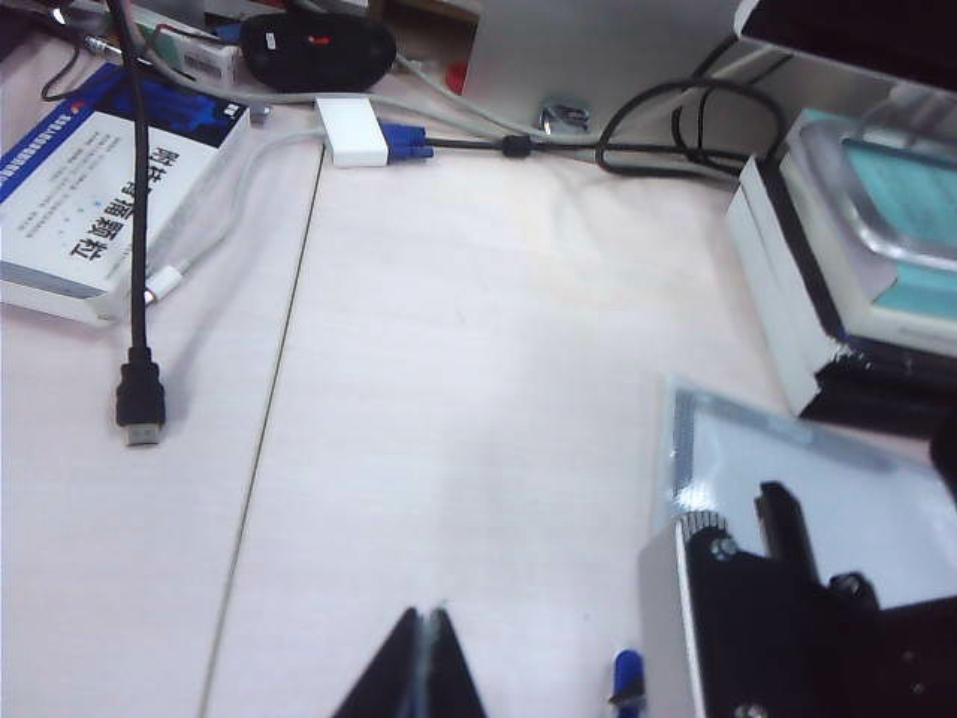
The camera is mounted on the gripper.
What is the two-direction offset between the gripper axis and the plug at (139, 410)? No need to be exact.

You'd move 15 centimeters left and 9 centimeters down.

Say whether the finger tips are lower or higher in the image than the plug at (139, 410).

The finger tips are lower in the image.

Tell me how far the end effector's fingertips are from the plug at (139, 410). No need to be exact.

Distance is 26 centimeters.

